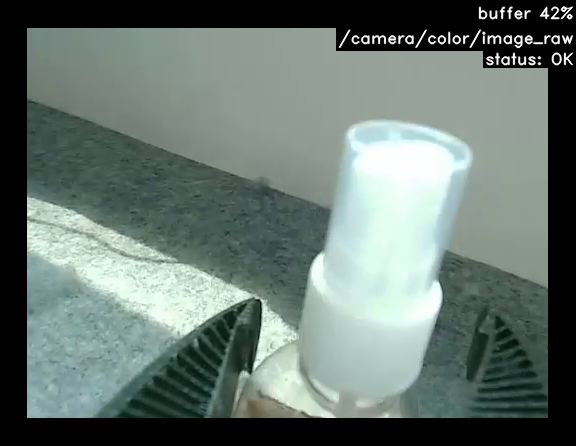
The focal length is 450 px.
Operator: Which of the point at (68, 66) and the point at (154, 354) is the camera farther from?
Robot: the point at (68, 66)
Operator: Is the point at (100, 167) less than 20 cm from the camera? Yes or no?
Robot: no
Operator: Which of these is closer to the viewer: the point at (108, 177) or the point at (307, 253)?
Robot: the point at (307, 253)
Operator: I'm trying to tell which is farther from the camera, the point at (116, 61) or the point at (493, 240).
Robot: the point at (116, 61)
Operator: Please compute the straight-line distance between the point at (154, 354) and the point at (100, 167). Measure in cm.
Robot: 17.9 cm
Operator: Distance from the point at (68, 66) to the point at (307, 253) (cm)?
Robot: 26.6 cm
